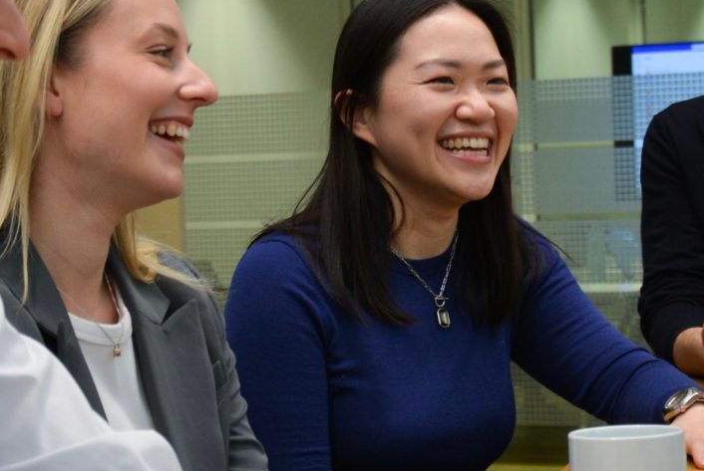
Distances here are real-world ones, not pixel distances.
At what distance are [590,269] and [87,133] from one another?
451cm

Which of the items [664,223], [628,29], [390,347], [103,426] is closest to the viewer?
[103,426]

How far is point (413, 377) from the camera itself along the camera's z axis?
7.88 feet

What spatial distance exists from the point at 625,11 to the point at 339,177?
158 inches

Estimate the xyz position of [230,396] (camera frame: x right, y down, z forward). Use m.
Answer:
(-0.15, 0.20, 2.20)

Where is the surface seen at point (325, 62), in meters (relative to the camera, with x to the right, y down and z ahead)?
(-0.10, -0.67, 6.84)

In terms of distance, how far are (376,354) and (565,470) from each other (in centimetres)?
36

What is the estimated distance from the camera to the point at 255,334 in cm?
238

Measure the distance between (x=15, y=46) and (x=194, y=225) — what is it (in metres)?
5.75

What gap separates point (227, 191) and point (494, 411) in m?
4.57

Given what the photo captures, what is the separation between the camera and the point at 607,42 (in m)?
6.39

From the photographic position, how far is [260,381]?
237cm

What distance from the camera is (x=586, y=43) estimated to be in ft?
21.1

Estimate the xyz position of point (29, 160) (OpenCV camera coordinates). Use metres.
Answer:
(-0.37, -0.09, 2.02)

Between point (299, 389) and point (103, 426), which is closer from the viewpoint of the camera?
point (103, 426)

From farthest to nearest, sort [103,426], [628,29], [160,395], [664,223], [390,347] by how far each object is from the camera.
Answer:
[628,29] > [664,223] > [390,347] > [160,395] > [103,426]

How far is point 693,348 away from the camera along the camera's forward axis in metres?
2.86

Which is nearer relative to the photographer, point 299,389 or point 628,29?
point 299,389

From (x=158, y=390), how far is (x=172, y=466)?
0.55m

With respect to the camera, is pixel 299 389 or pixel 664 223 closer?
pixel 299 389

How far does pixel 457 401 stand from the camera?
241cm

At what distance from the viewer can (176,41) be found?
2156mm

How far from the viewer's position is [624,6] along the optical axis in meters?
6.36
